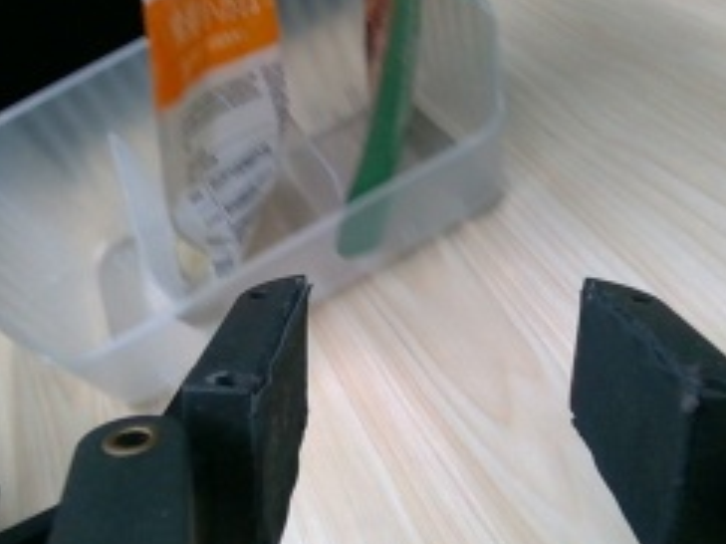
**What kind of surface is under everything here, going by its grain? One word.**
Wood

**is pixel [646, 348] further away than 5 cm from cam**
yes

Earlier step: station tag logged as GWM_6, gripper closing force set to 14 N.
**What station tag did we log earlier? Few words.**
Station tag GWM_6

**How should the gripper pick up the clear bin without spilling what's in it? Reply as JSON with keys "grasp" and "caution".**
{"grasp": "pinch one side wall near the rim with light force", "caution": "keep it level and move slowly so the contents don't tip out"}

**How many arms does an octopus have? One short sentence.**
An octopus has eight arms.

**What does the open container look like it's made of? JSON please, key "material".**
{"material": "translucent plastic"}

